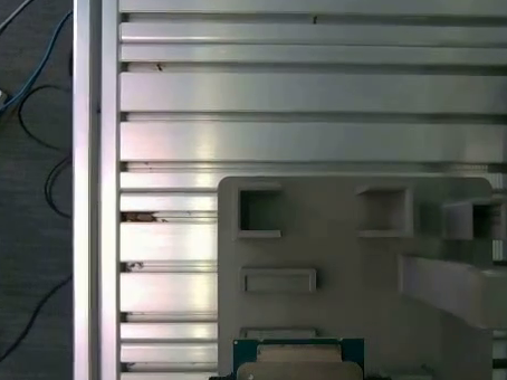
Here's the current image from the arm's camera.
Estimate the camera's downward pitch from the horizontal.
85°

